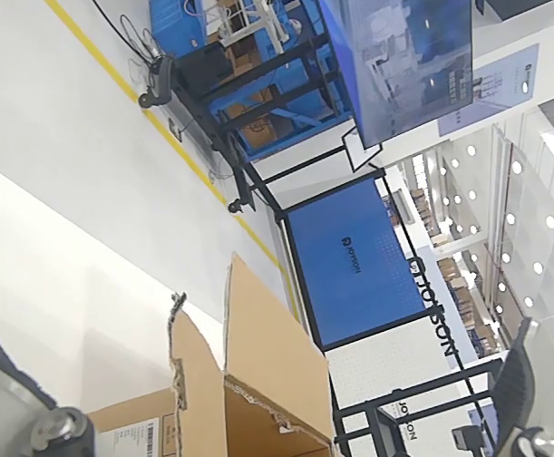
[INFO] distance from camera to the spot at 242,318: 0.4m
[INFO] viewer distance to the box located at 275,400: 0.4m
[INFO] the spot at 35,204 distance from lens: 0.5m
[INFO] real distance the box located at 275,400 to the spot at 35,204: 0.3m
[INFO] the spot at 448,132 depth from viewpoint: 3.8m
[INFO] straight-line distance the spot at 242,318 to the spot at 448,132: 3.8m
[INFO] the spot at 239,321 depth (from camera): 0.4m
